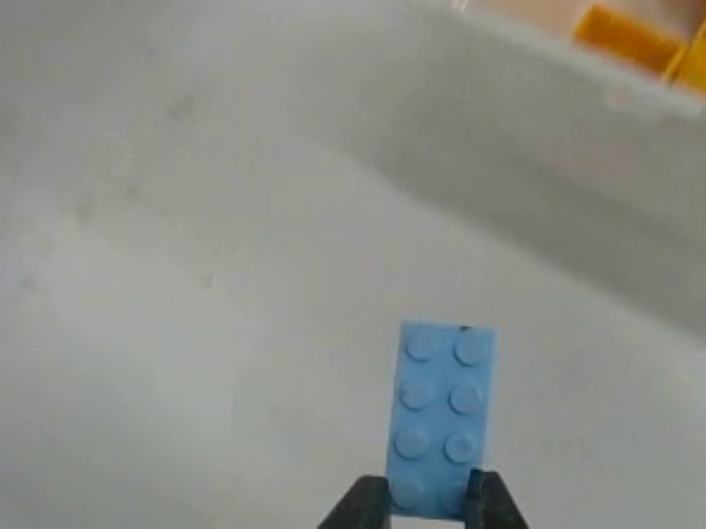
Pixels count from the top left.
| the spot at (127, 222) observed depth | 0.328m |
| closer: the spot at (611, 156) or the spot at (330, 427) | the spot at (611, 156) |
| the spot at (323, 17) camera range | 0.330m |
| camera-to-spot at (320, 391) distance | 0.290m |
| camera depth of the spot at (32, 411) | 0.318m |
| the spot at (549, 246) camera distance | 0.282m |
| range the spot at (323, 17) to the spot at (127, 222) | 0.095m |
